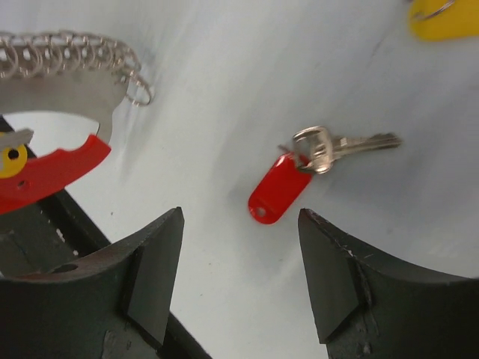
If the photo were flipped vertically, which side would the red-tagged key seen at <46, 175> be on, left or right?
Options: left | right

left

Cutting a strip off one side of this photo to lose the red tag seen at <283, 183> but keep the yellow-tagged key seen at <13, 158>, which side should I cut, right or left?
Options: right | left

right

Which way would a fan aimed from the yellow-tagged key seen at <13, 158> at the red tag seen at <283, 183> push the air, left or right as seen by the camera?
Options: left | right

right

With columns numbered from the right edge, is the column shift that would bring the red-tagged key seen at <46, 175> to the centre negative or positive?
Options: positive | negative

negative

